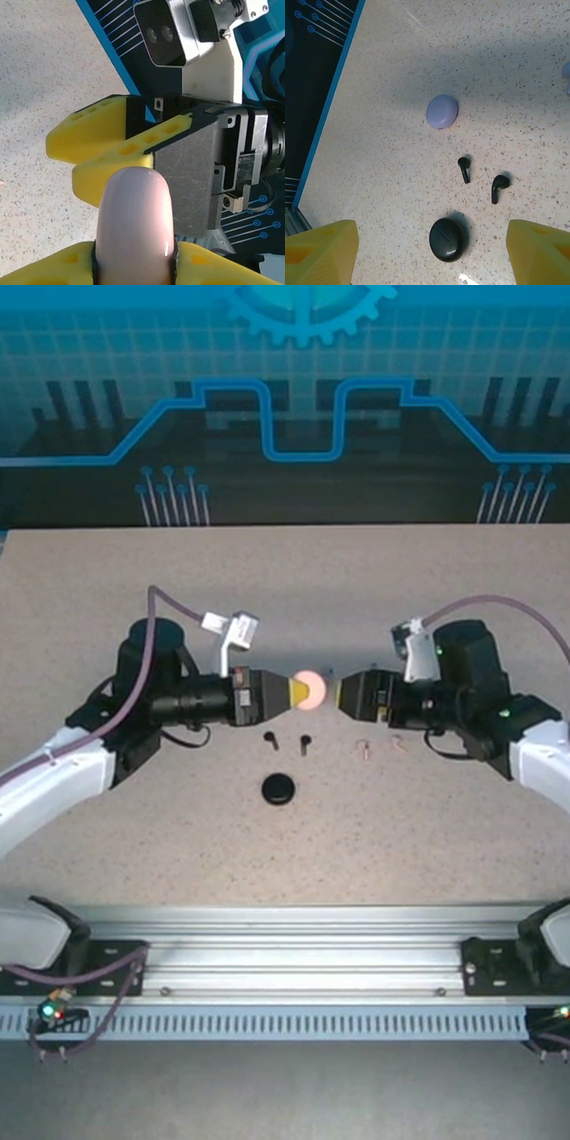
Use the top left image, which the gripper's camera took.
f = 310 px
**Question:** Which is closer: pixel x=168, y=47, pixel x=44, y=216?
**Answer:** pixel x=168, y=47

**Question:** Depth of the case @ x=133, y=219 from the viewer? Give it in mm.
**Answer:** 76 mm

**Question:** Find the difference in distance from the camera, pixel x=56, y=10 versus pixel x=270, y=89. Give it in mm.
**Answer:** 339 mm

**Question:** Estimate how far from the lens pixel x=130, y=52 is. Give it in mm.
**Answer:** 714 mm

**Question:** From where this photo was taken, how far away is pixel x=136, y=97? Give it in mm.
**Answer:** 220 mm

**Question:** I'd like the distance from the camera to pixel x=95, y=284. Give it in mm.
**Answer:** 76 mm

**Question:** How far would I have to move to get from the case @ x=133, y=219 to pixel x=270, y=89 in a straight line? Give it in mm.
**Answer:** 184 mm

